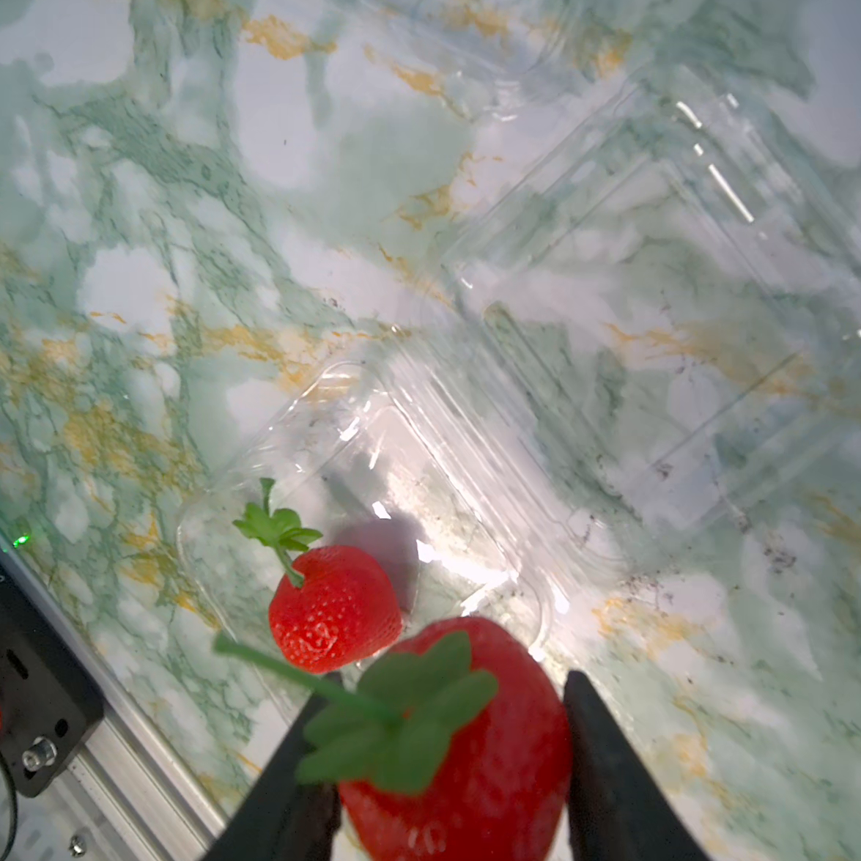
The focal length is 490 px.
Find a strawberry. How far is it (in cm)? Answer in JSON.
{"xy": [442, 752], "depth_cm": 6.4}
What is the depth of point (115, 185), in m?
0.195
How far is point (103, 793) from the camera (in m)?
0.240
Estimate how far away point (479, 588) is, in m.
0.170
